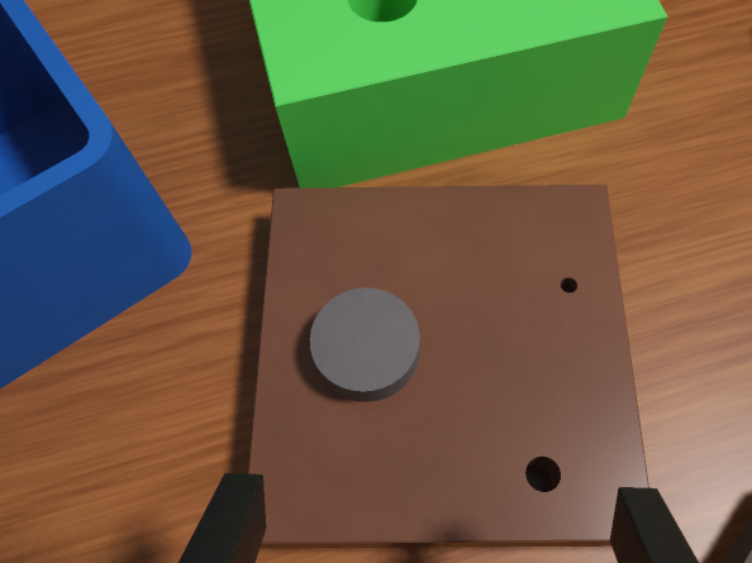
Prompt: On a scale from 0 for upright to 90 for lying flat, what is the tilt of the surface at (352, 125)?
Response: 0 degrees

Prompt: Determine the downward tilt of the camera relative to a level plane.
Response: 65 degrees

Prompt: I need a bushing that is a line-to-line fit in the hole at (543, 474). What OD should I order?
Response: 1 cm

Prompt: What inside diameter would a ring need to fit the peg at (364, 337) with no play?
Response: 3 cm

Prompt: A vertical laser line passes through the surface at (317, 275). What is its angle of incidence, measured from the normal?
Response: 0 degrees

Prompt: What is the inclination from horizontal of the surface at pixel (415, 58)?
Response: 0 degrees

